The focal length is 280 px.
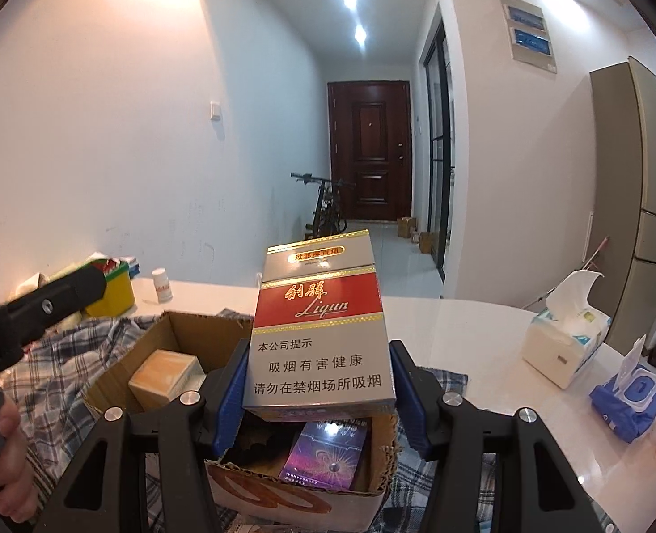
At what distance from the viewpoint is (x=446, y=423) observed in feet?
0.210

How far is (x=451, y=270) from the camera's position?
1624 millimetres

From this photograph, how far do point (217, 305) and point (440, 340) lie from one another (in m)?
0.370

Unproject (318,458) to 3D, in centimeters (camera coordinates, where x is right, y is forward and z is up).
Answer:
(-0.5, 16.3, -13.8)

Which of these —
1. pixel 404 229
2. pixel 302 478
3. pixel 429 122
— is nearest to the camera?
pixel 302 478

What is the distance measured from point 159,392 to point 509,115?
167.5cm

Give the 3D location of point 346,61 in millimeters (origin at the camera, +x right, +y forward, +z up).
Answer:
(294, 3086, 2903)

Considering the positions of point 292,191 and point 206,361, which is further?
point 292,191

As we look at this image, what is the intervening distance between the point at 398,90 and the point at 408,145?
85.7 cm

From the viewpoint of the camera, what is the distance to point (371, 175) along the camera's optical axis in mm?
3872

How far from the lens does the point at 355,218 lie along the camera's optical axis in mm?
4151

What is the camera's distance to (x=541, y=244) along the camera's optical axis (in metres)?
1.259

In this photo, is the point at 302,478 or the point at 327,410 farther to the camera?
the point at 302,478

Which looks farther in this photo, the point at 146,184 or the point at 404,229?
the point at 404,229

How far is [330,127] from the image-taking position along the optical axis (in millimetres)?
3698

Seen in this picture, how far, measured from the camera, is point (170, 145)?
0.895m

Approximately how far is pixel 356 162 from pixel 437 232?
1.920m

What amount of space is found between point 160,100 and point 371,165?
3397mm

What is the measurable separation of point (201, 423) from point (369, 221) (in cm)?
416.2

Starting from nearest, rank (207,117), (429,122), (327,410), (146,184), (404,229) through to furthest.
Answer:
1. (327,410)
2. (146,184)
3. (207,117)
4. (429,122)
5. (404,229)

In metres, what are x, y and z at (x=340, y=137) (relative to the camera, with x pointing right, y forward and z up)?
(0.196, 3.738, 1.898)

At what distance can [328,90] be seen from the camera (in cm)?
347.6

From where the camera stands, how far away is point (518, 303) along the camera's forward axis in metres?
1.418
